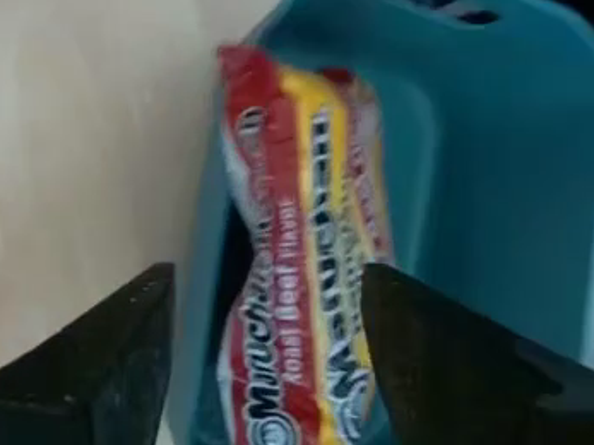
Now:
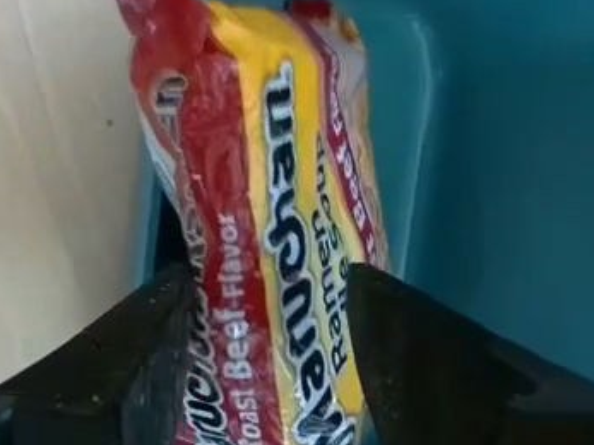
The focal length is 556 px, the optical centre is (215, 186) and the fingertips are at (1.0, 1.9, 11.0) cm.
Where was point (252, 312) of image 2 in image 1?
[300, 272]
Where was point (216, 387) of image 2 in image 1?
[270, 329]
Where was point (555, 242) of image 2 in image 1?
[527, 259]
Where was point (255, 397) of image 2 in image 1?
[299, 335]
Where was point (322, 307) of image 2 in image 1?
[345, 282]
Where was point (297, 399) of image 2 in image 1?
[327, 341]
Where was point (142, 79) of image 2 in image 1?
[233, 111]
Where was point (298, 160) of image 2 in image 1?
[331, 174]
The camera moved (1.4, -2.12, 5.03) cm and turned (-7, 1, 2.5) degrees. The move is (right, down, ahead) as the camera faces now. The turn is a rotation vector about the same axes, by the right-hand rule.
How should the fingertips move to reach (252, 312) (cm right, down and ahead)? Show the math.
Same point in image 1: (300, 272)
Lens distortion: small
Corrected for the turn = (300, 272) rotated by (7, -1, -2.5) degrees = (291, 200)
Shift in y = 200 - 312 = -112 px
Pixels from centre = 200 - 186 = 14 px
Depth = (focal length × move down - pixels from centre × move ahead) / shift = (556 × (-2.12) - 14 × 5.03) / (-112) = (-1178.72 - 70.42) / (-112) = -1249.14 / (-112) = 11.2 cm
Right of the camera = (x - centre x) × depth / focal length = (252 - 215) × 11.2 / 556 = 0.7 cm
Down from the camera = (y - centre y) × depth / focal length = (312 - 186) × 11.2 / 556 = 2.5 cm
From the fingertips = (right, down, depth) - fingertips = (0.7, 2.5, 11.2) - (1.0, 1.9, 11.0) = (-0.3, 0.6, 0.2) cm
Between the fingers? yes
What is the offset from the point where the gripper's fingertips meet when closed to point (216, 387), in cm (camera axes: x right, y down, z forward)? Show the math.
Same point in image 1: (270, 329)
Lens distortion: small
Corrected for the turn = (270, 329) rotated by (7, -1, -2.5) degrees = (264, 256)
Shift in y = 256 - 387 = -131 px
Pixels from centre = 256 - 186 = 70 px
Depth = (focal length × move down - pixels from centre × move ahead) / shift = (556 × (-2.12) - 70 × 5.03) / (-131) = (-1178.72 - 352.1) / (-131) = -1530.82 / (-131) = 11.7 cm
Right of the camera = (x - centre x) × depth / focal length = (216 - 215) × 11.7 / 556 = 0.0 cm
Down from the camera = (y - centre y) × depth / focal length = (387 - 186) × 11.7 / 556 = 4.2 cm
From the fingertips = (right, down, depth) - fingertips = (0.0, 4.2, 11.7) - (1.0, 1.9, 11.0) = (-1.0, 2.3, 0.7) cm
Between the fingers? no
